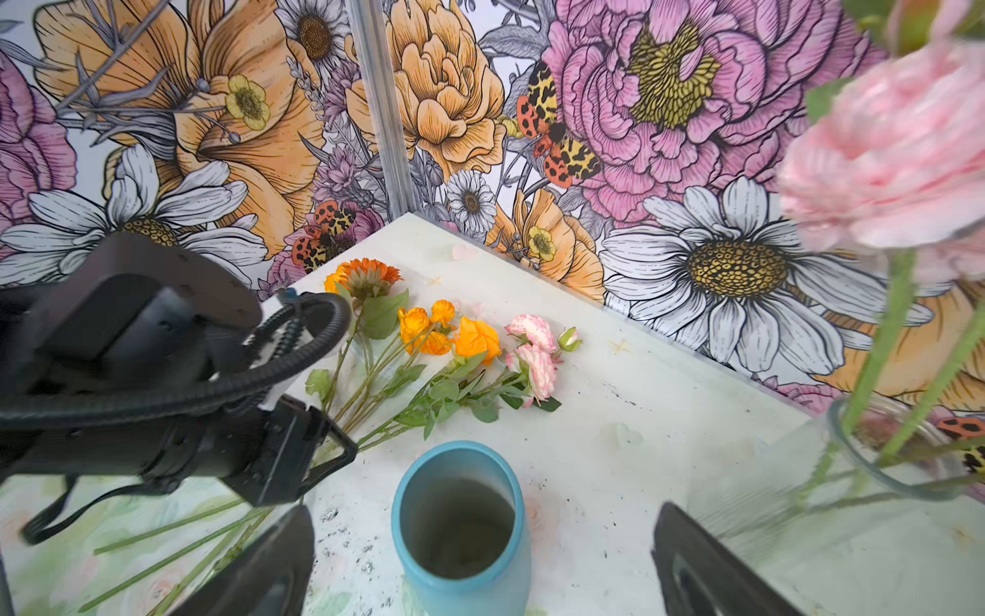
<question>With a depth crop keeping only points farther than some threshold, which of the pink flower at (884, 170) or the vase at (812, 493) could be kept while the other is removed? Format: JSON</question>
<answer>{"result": "the vase"}</answer>
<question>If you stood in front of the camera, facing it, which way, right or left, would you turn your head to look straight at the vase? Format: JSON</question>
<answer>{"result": "left"}</answer>
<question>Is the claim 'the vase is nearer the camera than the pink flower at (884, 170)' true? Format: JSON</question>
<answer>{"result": "no"}</answer>
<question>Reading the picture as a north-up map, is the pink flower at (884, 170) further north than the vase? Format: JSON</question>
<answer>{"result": "yes"}</answer>
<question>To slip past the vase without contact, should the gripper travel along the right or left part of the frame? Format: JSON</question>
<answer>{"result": "left"}</answer>
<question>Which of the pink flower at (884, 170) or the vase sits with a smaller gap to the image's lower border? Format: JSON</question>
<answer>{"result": "the vase"}</answer>
